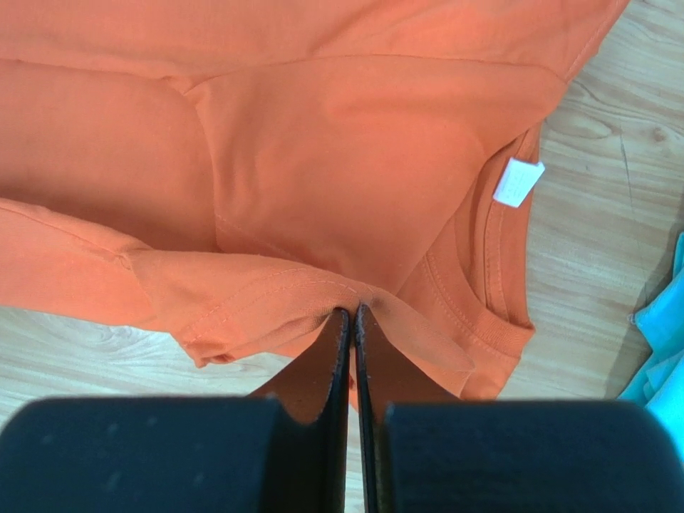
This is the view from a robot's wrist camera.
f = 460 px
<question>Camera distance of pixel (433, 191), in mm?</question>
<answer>roughly 268 millimetres</answer>
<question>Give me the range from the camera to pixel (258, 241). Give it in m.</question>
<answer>roughly 0.28 metres</answer>
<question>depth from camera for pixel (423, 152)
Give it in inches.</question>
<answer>roughly 10 inches</answer>
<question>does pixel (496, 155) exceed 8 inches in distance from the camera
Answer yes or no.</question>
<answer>yes</answer>
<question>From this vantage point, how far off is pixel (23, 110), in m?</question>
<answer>roughly 0.27 metres</answer>
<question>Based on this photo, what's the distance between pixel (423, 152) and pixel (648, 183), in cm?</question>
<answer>roughly 15 centimetres</answer>
